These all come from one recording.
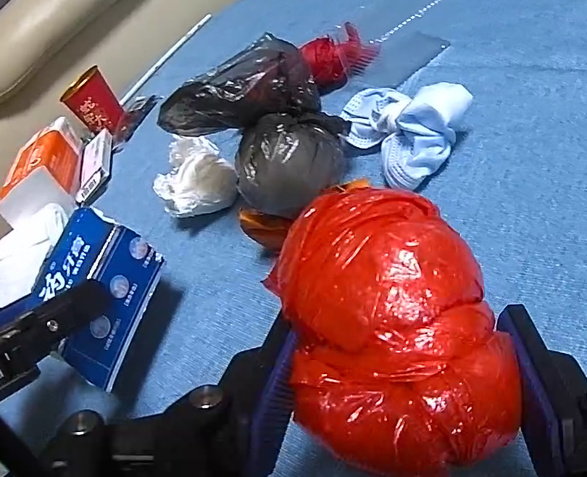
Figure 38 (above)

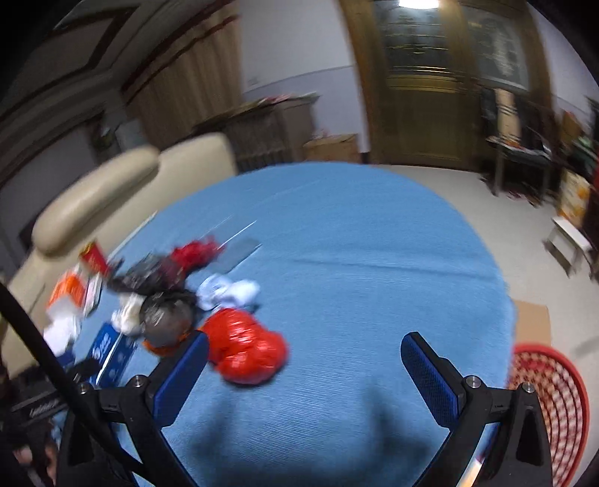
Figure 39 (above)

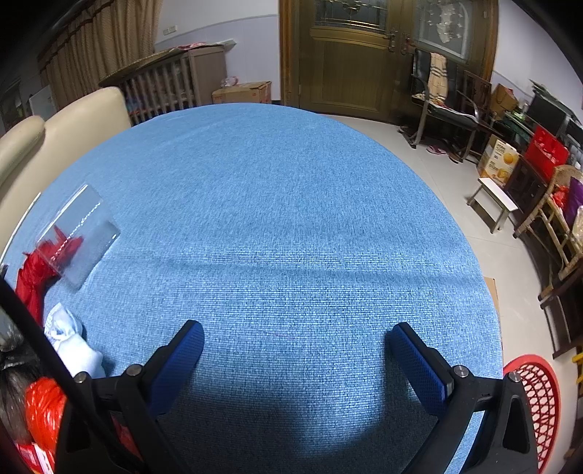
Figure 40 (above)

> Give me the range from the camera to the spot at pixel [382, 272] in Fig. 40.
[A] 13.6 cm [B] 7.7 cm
[A] 13.6 cm
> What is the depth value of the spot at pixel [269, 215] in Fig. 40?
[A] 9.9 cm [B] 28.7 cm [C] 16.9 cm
[C] 16.9 cm
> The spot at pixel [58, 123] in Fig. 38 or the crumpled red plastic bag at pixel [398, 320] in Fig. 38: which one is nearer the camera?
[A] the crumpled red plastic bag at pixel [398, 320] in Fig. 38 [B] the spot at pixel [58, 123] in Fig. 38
[A] the crumpled red plastic bag at pixel [398, 320] in Fig. 38
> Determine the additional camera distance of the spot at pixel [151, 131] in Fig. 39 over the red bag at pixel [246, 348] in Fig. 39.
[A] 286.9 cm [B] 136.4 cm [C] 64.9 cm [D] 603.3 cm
[A] 286.9 cm
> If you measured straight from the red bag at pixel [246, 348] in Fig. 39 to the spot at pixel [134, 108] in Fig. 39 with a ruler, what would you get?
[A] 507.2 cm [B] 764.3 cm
[A] 507.2 cm
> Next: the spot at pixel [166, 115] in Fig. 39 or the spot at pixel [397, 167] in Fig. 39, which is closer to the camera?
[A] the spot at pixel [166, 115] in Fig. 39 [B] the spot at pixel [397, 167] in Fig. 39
[B] the spot at pixel [397, 167] in Fig. 39
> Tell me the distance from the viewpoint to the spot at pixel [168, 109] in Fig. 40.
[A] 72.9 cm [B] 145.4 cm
[B] 145.4 cm
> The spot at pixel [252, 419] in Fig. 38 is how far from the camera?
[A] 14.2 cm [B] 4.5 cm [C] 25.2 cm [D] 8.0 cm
[D] 8.0 cm
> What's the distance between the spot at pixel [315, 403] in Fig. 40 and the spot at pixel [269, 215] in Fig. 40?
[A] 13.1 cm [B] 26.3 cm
[A] 13.1 cm
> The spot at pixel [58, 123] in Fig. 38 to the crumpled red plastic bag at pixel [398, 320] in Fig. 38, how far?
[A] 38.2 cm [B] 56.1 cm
[B] 56.1 cm
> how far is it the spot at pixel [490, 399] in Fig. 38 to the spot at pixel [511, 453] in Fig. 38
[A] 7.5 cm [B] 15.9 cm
[A] 7.5 cm
